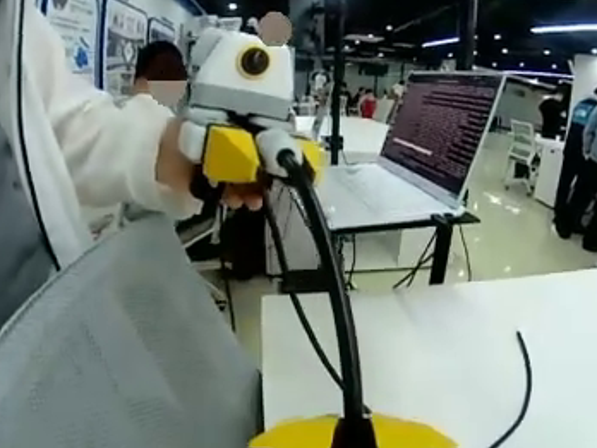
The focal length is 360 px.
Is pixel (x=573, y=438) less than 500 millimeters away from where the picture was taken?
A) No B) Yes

B

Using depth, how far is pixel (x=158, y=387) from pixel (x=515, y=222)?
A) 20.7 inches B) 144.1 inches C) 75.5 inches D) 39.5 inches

B

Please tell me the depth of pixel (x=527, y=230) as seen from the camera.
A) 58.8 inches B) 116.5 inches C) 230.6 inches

B

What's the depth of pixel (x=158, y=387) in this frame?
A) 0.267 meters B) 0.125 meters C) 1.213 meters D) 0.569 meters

A

